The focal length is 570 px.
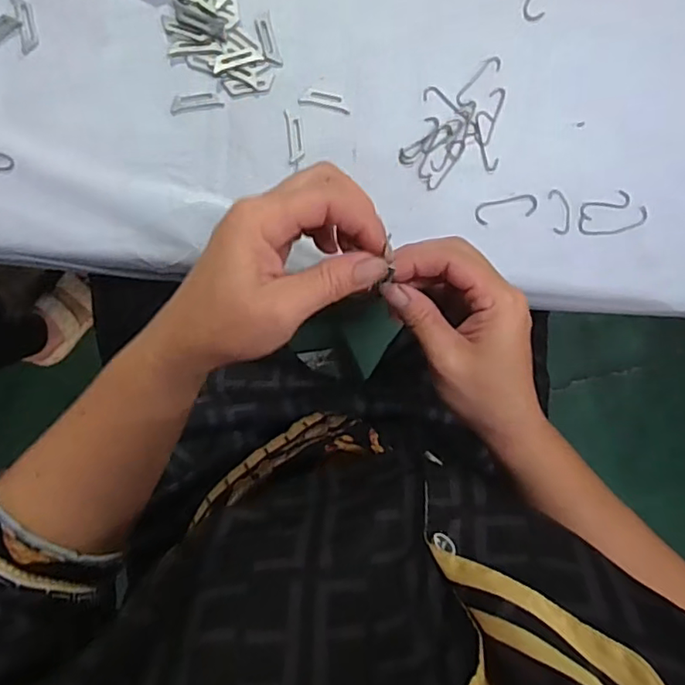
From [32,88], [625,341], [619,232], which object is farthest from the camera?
[625,341]

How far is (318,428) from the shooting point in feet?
1.453

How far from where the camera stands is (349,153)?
1.327ft

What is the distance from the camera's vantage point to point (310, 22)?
0.391m

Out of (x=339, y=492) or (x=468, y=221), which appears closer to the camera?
(x=339, y=492)

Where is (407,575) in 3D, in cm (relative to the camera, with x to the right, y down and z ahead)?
(3.2, 11.3, 27.8)

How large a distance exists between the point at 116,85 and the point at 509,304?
0.298 metres

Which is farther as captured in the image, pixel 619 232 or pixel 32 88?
pixel 619 232

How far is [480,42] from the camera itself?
40.1cm

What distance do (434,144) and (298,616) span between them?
31.5 cm

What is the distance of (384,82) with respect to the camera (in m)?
0.400

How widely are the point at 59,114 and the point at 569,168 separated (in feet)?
1.179

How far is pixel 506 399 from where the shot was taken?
0.308 meters

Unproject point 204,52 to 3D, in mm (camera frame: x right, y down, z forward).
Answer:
(-93, -197, 387)

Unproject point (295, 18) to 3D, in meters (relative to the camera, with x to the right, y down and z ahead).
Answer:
(-0.032, -0.221, 0.390)

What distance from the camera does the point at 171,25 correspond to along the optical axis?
0.383 metres

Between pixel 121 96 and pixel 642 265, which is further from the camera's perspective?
pixel 642 265

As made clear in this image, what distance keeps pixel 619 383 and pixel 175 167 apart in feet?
3.809

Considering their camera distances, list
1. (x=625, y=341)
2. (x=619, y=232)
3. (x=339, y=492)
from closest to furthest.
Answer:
1. (x=339, y=492)
2. (x=619, y=232)
3. (x=625, y=341)

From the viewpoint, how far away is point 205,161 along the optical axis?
0.398 meters

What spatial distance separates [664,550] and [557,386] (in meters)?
0.958

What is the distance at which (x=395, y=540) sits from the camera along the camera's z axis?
298 millimetres

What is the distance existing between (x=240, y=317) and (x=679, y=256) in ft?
1.149
